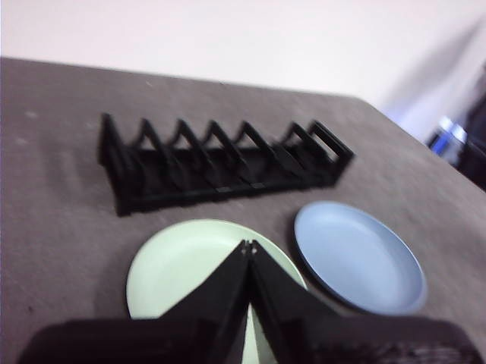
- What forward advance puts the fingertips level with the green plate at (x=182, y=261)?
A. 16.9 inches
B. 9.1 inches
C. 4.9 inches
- B
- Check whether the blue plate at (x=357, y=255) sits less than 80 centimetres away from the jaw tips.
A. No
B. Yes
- B
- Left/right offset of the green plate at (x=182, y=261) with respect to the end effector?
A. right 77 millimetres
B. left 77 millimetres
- B
